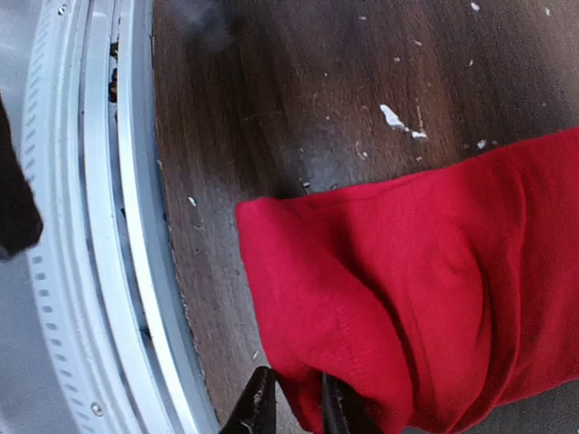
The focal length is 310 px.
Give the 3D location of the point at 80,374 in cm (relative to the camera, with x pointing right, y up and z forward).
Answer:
(-13.3, -10.0, 14.2)

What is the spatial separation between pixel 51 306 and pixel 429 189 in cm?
21.7

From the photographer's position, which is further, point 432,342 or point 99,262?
point 99,262

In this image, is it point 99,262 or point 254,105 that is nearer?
point 254,105

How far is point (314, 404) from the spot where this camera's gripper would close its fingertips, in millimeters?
12

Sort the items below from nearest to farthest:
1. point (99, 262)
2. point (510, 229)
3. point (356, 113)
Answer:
point (510, 229)
point (356, 113)
point (99, 262)

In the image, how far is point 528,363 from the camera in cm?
7.0

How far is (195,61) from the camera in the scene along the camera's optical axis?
0.115 meters

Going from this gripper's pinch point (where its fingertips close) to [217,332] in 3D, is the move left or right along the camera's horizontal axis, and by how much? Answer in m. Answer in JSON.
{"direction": "left", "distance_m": 0.031}

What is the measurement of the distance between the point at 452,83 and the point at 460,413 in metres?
0.108

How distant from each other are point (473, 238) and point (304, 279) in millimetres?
49

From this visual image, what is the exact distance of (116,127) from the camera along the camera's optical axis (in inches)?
5.30

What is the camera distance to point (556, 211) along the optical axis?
0.068 meters

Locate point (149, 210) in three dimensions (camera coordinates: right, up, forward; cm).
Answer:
(-6.3, 0.2, 12.6)

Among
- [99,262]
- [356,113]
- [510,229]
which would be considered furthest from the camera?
[99,262]

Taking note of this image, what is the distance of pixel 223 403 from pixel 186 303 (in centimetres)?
4.7

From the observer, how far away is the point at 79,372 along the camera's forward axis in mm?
142

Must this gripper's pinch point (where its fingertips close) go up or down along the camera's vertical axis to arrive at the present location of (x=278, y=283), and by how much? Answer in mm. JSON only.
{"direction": "up", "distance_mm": 37}

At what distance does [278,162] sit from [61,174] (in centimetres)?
13.6

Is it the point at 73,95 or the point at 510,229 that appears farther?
the point at 73,95

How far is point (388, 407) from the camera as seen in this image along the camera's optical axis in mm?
71

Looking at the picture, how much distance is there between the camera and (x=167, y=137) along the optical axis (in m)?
0.119

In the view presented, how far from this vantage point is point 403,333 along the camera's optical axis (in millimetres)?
82

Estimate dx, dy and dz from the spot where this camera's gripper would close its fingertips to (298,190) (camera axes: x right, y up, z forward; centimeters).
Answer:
(0.0, 6.3, 0.9)

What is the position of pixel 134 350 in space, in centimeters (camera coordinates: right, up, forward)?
(-7.9, -6.7, 12.8)

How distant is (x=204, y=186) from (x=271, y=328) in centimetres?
6.0

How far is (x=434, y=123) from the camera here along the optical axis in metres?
0.087
